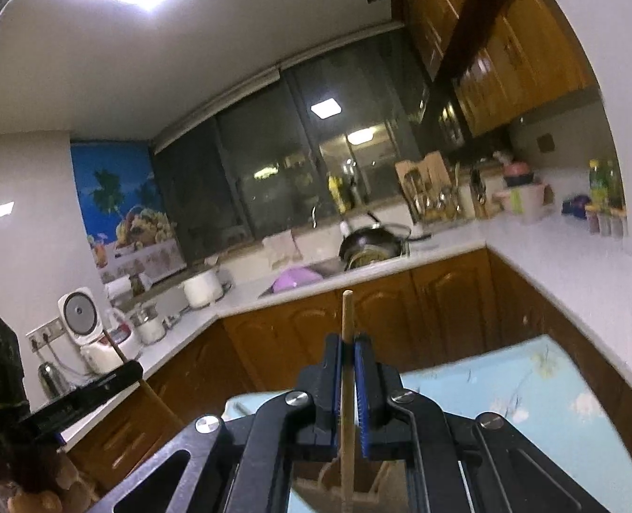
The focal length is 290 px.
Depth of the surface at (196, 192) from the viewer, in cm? 206.6cm
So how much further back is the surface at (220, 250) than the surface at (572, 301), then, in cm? 170.3cm
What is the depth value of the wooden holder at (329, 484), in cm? 23.0cm
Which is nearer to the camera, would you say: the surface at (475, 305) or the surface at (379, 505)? the surface at (379, 505)
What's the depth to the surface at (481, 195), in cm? 130.5cm
